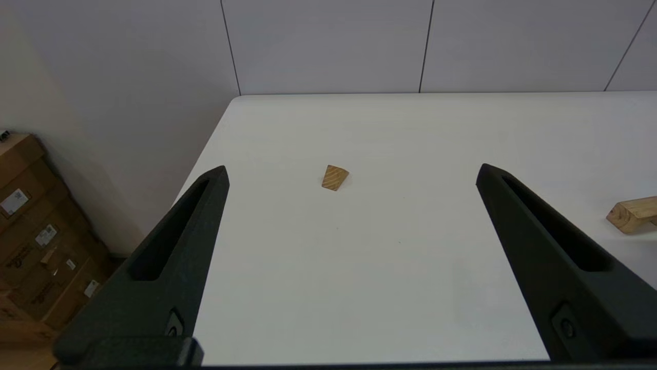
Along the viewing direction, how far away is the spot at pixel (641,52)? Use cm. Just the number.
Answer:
66.9
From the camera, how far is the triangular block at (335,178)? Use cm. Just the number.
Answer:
49.0
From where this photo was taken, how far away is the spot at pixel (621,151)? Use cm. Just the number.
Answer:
55.5
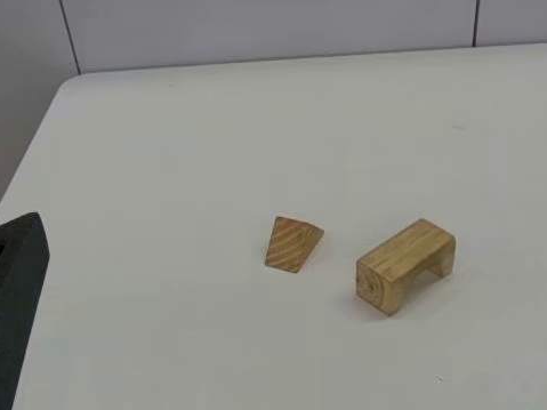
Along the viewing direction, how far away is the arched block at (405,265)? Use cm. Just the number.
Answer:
44.2
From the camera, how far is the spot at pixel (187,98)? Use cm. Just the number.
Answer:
70.0
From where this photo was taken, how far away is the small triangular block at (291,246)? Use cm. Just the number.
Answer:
49.2
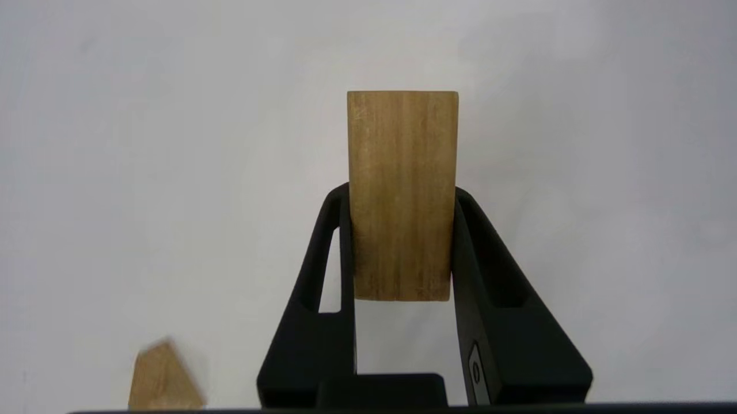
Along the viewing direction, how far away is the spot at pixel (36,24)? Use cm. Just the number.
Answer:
20.7
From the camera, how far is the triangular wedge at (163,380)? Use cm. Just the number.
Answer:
21.3
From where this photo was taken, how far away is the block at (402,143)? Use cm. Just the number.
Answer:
10.0
